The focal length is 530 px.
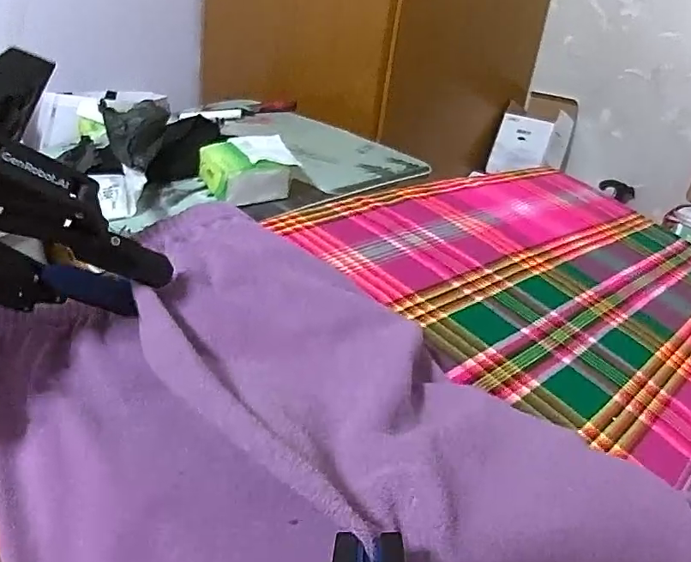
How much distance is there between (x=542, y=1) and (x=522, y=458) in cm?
138.7

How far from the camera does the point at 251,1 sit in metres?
1.282

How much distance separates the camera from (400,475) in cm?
20.2

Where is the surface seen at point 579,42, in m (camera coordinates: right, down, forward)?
(0.593, -0.671, 1.218)

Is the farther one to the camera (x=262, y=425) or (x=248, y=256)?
(x=248, y=256)

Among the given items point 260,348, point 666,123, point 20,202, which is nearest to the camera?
point 20,202

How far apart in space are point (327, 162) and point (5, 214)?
0.713m

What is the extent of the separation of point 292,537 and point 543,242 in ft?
1.179

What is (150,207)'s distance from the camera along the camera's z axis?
0.716m

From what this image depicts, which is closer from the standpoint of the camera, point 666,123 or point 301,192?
point 301,192

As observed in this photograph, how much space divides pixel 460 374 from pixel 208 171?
572 millimetres

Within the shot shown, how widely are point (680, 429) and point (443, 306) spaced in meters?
0.175

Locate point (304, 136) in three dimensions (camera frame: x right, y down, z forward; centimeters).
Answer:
(-7.9, -28.3, 100.6)

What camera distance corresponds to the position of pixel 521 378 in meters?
0.296

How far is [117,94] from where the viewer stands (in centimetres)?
143.0

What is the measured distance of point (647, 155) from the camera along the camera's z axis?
3.813 ft

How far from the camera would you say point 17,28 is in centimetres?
113.9

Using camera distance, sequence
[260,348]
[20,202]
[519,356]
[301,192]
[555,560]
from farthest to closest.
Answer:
[301,192] → [519,356] → [260,348] → [20,202] → [555,560]

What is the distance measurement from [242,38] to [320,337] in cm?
134.0

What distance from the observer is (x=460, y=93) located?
3.994 feet

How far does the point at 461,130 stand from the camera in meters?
1.293

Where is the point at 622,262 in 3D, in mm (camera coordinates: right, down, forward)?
(256, -28, 449)

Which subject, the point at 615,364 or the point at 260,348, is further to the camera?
the point at 615,364
